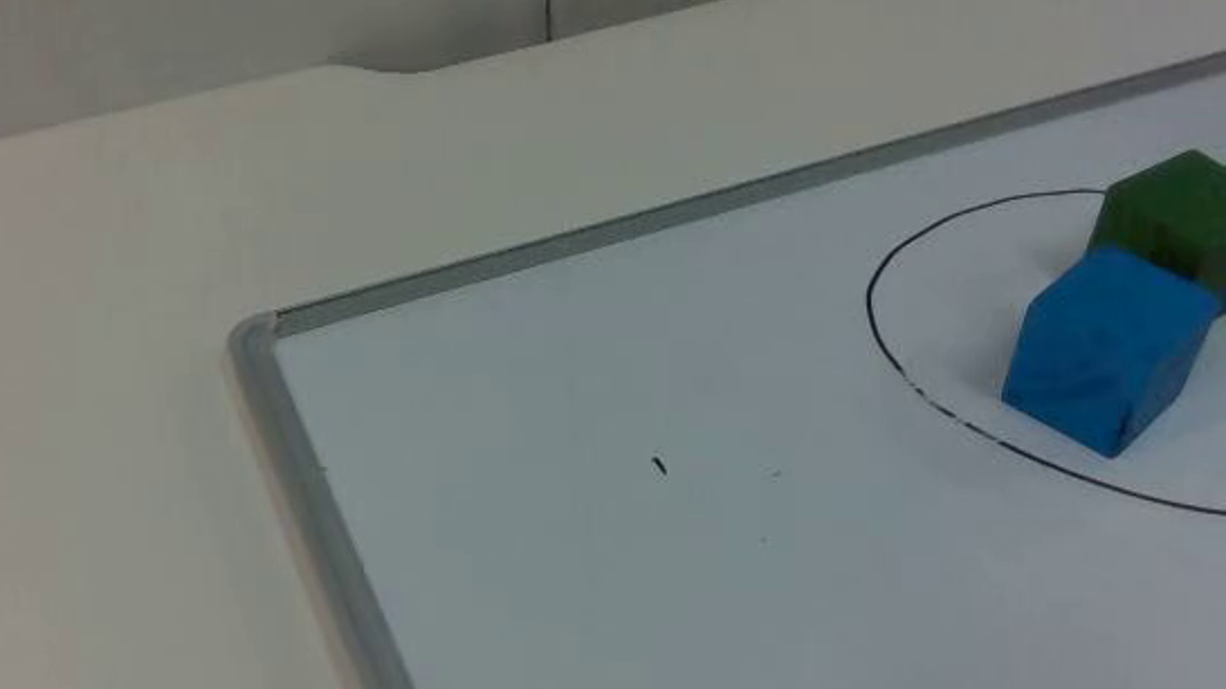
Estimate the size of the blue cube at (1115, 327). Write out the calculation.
True size ≈ 6.7 cm
Edge pixels: (1063, 432), (1148, 263)
Apparent size = √((1148 - 1063)² + (432 - 263)²) = 189 px
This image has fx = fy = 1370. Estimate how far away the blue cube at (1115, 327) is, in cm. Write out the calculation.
Depth = focal length · true size / apparent size = 1370 · 6.7 / 189 = 48.6 cm
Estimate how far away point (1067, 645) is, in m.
0.466
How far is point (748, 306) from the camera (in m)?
0.589
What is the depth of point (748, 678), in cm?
46.1
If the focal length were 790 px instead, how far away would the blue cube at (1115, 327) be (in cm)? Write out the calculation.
Depth = focal length · true size / apparent size = 790 · 6.7 / 189 = 28.0 cm
